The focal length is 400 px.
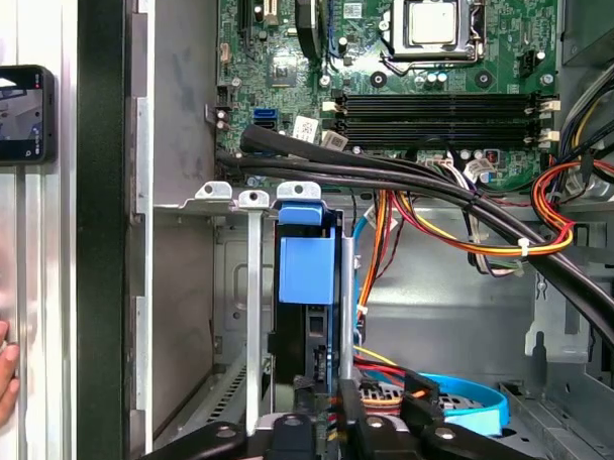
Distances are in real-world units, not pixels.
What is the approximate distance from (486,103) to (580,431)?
0.733 ft

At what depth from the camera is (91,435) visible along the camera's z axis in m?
0.147

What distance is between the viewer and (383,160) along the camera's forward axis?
23.1 cm

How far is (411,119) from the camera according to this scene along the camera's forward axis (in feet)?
0.956

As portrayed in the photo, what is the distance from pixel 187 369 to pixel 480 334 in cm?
21.8

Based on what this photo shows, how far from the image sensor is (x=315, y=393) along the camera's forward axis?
0.160 metres

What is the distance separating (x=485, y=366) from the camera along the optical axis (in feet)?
1.008

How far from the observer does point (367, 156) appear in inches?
9.08

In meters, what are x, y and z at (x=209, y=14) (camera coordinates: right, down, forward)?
(-0.072, -0.159, 0.293)

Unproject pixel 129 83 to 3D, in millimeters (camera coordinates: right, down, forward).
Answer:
(-67, -55, 150)

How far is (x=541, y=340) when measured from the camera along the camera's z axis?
0.247 m

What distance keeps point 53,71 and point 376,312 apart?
334 mm

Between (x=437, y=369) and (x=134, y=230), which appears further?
(x=437, y=369)

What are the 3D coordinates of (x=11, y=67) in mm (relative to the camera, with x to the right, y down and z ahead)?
(-242, -134, 323)

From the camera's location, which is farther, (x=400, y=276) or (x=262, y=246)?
(x=400, y=276)

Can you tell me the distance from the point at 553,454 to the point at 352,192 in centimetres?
19.1

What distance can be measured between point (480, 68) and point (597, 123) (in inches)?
3.57

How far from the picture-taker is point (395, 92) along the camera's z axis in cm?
29.5

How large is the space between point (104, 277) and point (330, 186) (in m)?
0.189

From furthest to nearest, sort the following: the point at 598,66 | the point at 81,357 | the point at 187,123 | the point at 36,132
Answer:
the point at 36,132
the point at 598,66
the point at 187,123
the point at 81,357

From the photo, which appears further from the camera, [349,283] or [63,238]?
[63,238]

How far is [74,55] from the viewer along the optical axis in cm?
33.2

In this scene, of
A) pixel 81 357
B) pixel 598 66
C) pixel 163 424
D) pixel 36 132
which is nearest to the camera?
pixel 81 357
